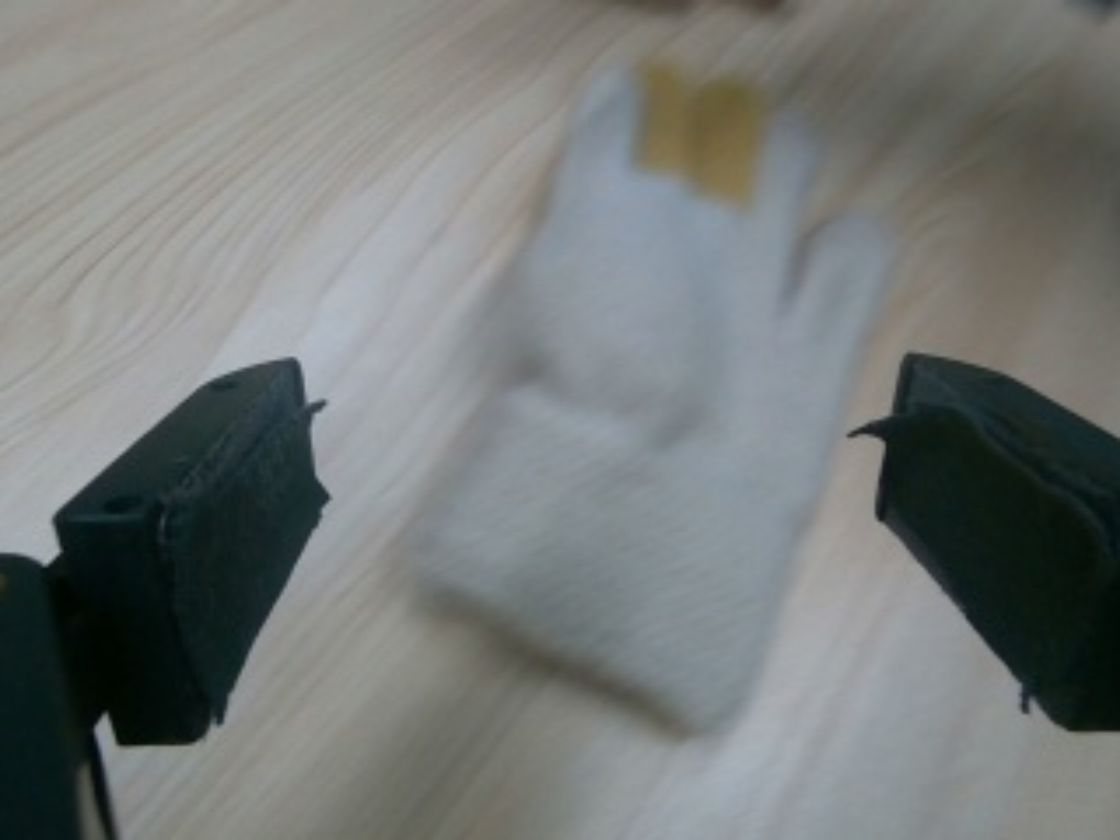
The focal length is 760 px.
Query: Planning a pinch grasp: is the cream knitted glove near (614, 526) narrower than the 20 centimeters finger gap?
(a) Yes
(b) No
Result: a
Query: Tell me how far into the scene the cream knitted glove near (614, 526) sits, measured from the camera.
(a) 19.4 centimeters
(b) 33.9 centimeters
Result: a
